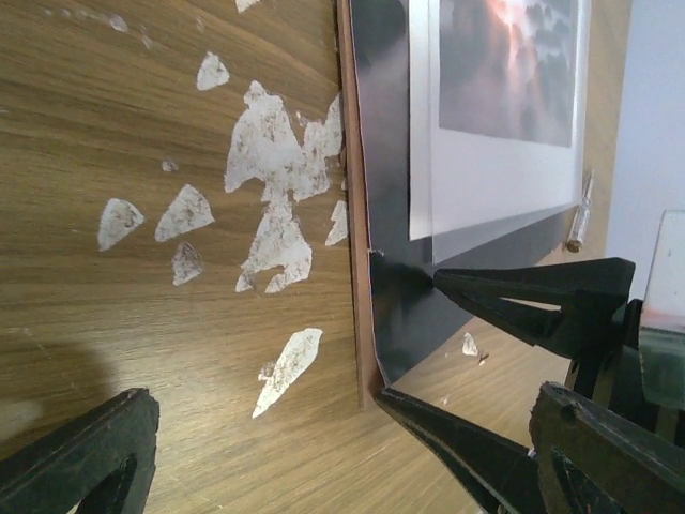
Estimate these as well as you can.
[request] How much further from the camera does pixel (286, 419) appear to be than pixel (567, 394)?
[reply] Something like 58 millimetres.
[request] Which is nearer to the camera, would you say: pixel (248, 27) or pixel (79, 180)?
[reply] pixel (79, 180)
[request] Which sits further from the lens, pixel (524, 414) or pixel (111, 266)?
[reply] Pixel (524, 414) is more distant.
